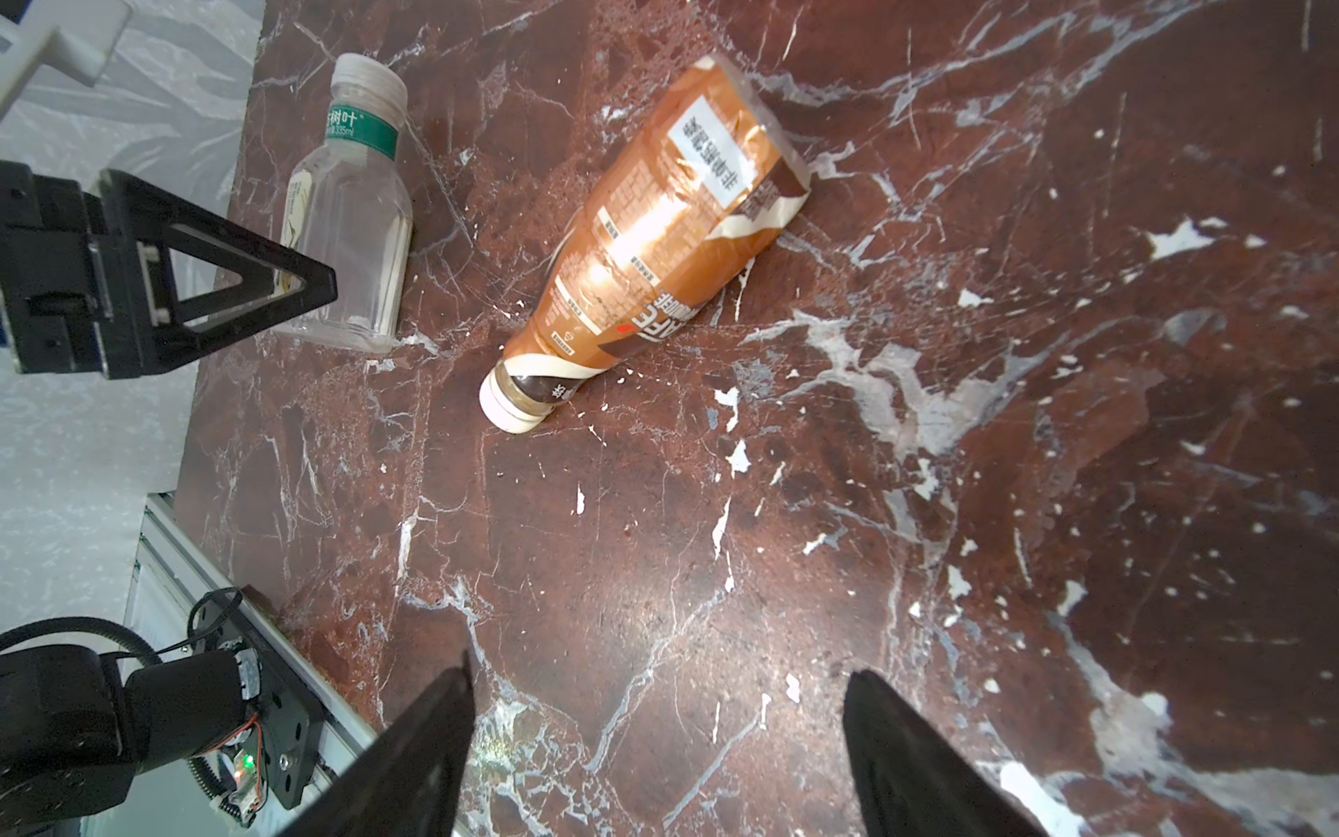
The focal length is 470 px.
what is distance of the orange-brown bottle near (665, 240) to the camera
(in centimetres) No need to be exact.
15
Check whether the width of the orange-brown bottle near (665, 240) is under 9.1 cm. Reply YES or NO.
YES
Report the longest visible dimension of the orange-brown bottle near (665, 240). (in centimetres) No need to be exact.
16
